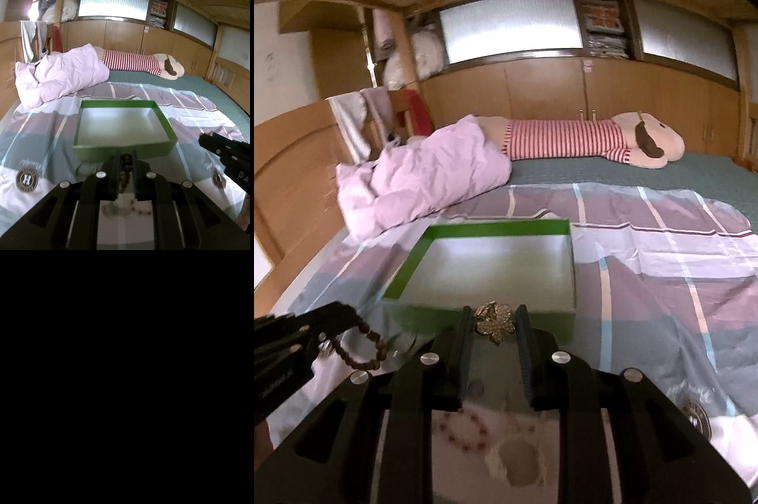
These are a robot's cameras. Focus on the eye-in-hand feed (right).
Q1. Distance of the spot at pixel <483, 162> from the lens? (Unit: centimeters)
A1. About 68.4 centimeters.

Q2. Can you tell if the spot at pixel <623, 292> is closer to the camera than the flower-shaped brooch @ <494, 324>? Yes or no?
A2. No.

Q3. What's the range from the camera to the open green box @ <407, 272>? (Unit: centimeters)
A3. About 38.7 centimeters.

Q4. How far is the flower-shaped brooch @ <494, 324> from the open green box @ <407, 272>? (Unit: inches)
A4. About 12.0 inches.

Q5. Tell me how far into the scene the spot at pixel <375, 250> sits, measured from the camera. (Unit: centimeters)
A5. About 55.5 centimeters.

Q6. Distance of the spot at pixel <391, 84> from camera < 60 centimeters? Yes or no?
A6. No.

